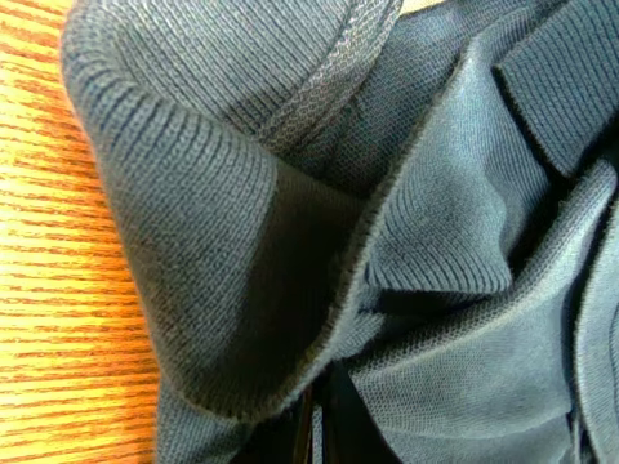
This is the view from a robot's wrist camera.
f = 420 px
(1) So how far is the spot at pixel (284, 184) from the spot at pixel (307, 57)? Report lengths in cm. Tell me briefly.
Solution: My estimate is 2.3 centimetres.
(2) Could you work out the distance between the spot at pixel (417, 156) and the spot at pixel (491, 388)? Report lengths in cm. Tell me briefly.
Solution: Around 7.8 centimetres.
(3) Find which of the spot at pixel (208, 65) and the spot at pixel (412, 311) lies farther from the camera. Tell me briefly.
Solution: the spot at pixel (412, 311)
(4) Which is nearer to us in this shot, the spot at pixel (491, 388) or the spot at pixel (417, 156)? Tell me briefly.
Solution: The spot at pixel (417, 156) is closer.
